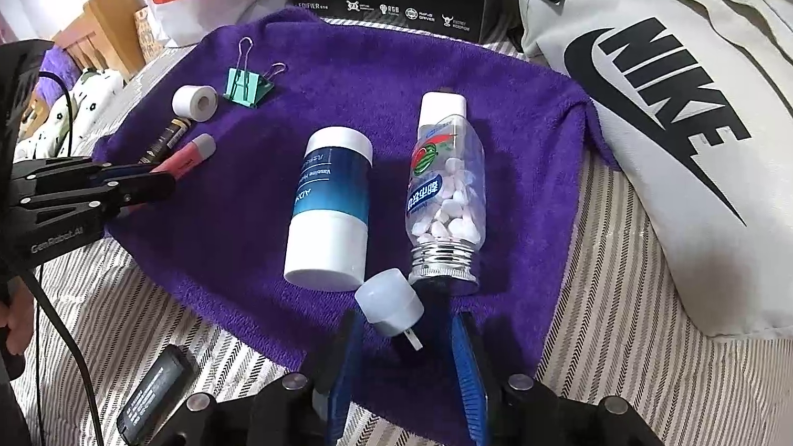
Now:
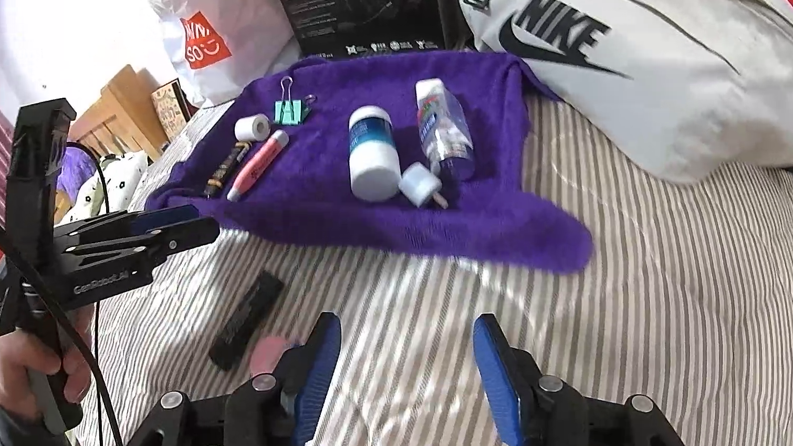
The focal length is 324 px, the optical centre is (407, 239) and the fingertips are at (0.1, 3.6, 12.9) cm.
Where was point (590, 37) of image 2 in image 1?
[715, 131]
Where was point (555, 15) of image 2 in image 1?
[671, 66]
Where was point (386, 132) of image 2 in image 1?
[359, 183]
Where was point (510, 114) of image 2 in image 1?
[555, 195]
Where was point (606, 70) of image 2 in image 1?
[715, 188]
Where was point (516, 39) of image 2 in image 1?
[594, 69]
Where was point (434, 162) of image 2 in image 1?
[418, 260]
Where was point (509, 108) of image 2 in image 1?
[556, 183]
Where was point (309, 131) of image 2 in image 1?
[261, 123]
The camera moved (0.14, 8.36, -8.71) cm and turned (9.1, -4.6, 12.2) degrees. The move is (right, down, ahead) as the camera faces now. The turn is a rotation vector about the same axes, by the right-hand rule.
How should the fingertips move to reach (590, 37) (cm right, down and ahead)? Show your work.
In image 1: (715, 131)
Lens distortion: too large to triangulate
Depth by eye ≈ 17.7 cm
Right of the camera ≈ 13.6 cm
Down from the camera ≈ -15.0 cm
From the fingertips = (right, down, depth) − fingertips = (13.6, -15.0, 17.7) − (0.1, 3.6, 12.9) = (13.5, -18.6, 4.8) cm
Between the fingers? no
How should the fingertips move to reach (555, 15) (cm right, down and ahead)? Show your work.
In image 1: (671, 66)
Lens distortion: too large to triangulate
Depth by eye ≈ 19.5 cm
Right of the camera ≈ 12.0 cm
Down from the camera ≈ -18.1 cm
From the fingertips = (right, down, depth) − fingertips = (12.0, -18.1, 19.5) − (0.1, 3.6, 12.9) = (11.9, -21.7, 6.6) cm
Between the fingers? no
